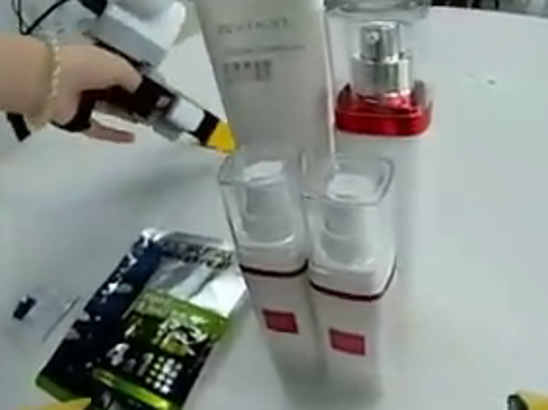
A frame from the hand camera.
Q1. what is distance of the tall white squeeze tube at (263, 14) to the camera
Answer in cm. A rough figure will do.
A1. 15

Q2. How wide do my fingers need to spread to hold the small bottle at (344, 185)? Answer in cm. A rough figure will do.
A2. 3

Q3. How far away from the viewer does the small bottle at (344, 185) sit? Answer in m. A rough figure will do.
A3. 0.13

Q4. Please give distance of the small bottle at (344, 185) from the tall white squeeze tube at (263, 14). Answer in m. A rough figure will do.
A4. 0.08

